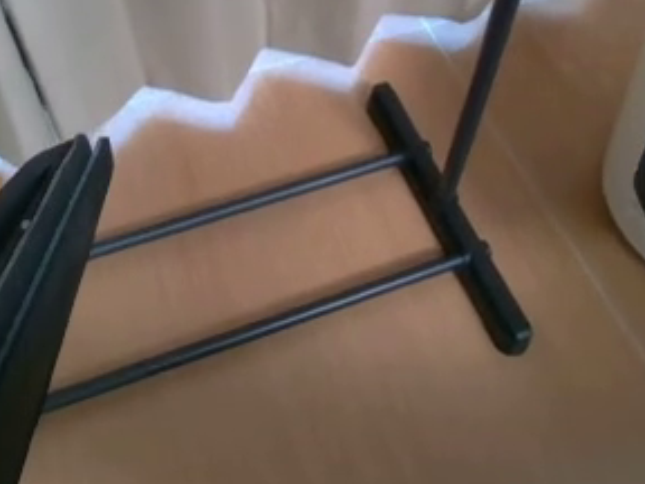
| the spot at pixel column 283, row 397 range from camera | 82.4 centimetres. |
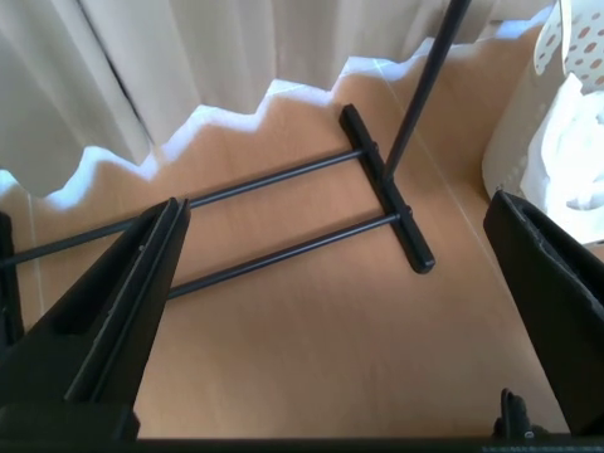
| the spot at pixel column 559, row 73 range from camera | 55.5 centimetres. |
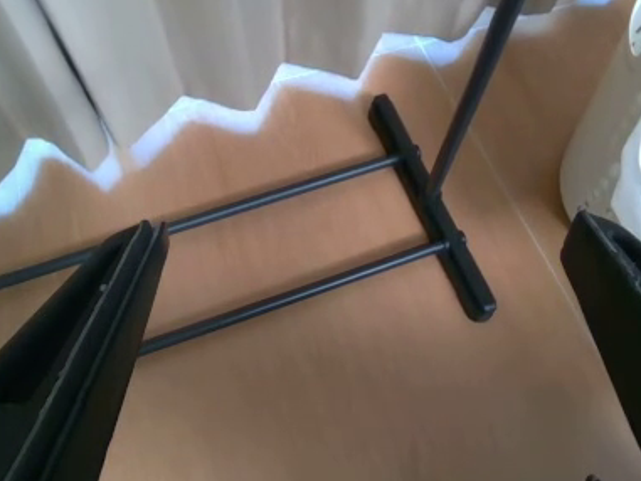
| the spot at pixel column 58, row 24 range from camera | 64.6 centimetres. |
